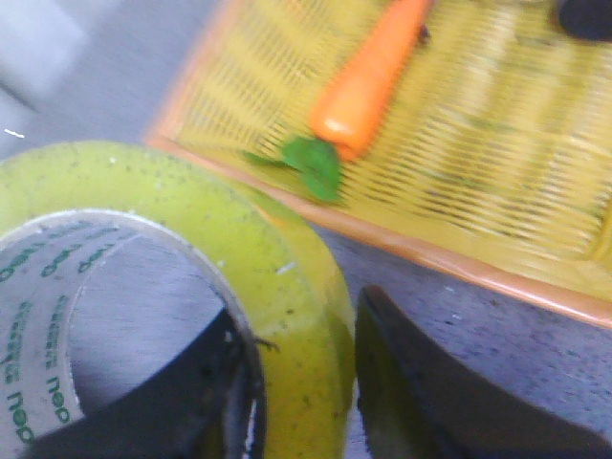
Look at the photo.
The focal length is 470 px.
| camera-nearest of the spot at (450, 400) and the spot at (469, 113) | The spot at (450, 400) |
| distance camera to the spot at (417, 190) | 27.8 centimetres |
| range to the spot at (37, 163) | 9.9 centimetres |
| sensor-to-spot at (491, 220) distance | 26.0 centimetres |
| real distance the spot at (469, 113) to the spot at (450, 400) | 25.5 centimetres |
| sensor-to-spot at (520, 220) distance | 25.6 centimetres |
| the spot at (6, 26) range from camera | 39.9 centimetres |
